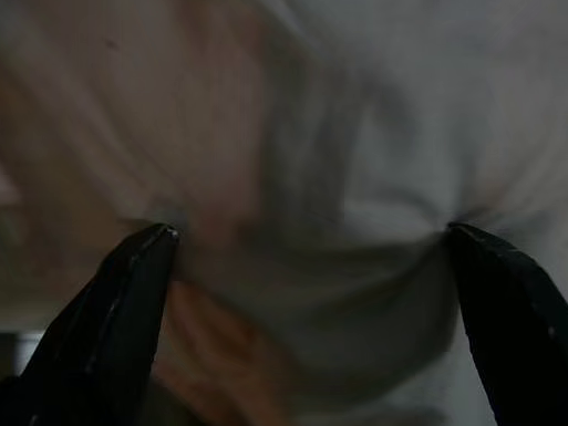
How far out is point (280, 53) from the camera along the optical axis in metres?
0.092

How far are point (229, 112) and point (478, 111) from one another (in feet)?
0.180

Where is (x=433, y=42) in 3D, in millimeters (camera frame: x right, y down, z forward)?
(31, -36, 94)

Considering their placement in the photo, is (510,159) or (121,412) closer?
(121,412)

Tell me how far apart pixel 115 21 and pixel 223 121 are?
0.032 m

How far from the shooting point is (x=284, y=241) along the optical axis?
10.2cm

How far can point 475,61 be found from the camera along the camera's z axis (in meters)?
0.095

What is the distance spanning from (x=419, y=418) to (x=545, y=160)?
0.071 meters

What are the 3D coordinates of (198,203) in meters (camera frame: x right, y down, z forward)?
(-0.020, -0.002, 0.105)

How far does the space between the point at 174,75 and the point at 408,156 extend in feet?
0.175

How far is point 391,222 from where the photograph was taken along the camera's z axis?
0.103m

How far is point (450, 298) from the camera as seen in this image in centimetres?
10.1

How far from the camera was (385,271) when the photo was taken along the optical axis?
103mm

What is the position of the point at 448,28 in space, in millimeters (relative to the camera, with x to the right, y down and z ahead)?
(35, -39, 93)

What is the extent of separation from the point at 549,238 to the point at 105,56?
0.369 ft

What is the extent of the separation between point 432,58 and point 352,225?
0.040 m

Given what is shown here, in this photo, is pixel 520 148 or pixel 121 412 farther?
pixel 520 148

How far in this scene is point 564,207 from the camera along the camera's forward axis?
0.375ft

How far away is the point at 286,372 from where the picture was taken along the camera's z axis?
12.4cm

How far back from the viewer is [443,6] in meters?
0.091
